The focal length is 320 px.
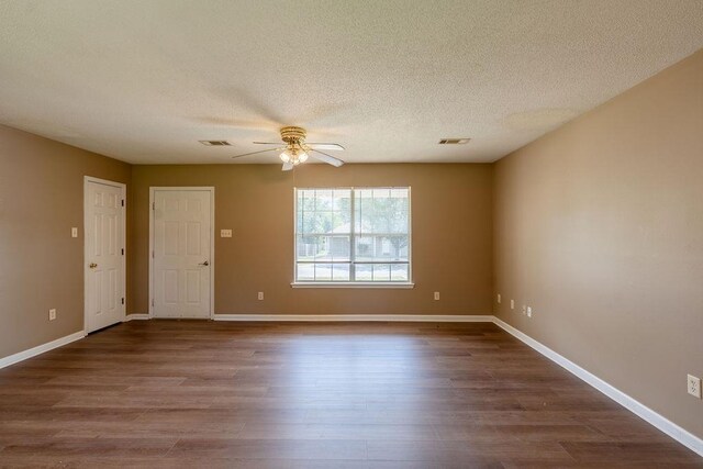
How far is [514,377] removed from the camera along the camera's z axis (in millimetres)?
3082

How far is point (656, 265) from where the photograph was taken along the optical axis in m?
2.30

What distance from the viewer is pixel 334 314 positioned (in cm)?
509

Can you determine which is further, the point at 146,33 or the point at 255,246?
the point at 255,246

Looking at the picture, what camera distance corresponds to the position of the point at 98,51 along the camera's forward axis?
201cm

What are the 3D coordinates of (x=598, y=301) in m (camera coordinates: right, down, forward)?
(2.21, 0.60, 2.88)

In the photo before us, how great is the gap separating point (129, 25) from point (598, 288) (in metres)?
3.96

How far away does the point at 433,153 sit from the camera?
14.8 ft

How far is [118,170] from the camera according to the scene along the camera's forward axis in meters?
4.86

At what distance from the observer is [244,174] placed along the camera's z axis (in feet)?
16.8

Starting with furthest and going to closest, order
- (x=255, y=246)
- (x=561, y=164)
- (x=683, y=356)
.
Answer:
(x=255, y=246) > (x=561, y=164) > (x=683, y=356)

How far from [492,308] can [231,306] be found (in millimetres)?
4128

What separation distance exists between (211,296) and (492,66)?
4.82 meters

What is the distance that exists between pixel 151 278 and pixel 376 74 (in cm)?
481

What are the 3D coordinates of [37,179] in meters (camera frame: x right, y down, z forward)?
(-3.56, -0.62, 3.65)

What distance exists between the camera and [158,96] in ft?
8.67

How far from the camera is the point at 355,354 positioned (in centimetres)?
365

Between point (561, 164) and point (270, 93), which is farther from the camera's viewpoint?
point (561, 164)

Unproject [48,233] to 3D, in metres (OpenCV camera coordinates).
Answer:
(-3.56, -0.01, 3.78)

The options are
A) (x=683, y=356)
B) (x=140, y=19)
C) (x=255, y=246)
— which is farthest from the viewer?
(x=255, y=246)

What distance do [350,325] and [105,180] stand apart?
13.5 feet

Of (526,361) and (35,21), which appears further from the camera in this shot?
(526,361)

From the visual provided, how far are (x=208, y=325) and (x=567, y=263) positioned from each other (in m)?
4.76
